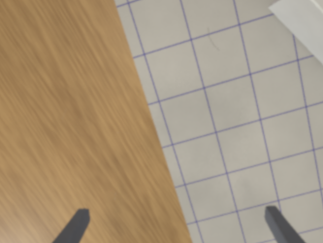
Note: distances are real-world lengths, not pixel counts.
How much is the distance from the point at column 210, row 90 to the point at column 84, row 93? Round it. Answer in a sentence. The distance of the point at column 210, row 90 from the point at column 84, row 93 is about 4 in.
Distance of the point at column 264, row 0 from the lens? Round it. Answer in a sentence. The point at column 264, row 0 appears at a camera distance of 8 in.
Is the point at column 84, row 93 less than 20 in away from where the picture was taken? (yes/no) yes
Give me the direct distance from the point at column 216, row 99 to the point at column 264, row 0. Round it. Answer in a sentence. The vector from the point at column 216, row 99 to the point at column 264, row 0 has a length of 3 in.
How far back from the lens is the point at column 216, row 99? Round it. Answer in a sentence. In camera coordinates, the point at column 216, row 99 has a depth of 9 in.
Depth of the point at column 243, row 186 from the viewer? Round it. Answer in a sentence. Measured from the camera, the point at column 243, row 186 is 9 in away.
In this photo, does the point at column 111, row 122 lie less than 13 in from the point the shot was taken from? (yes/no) yes
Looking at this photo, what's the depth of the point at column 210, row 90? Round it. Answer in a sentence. From the look of it, the point at column 210, row 90 is 9 in from the camera.
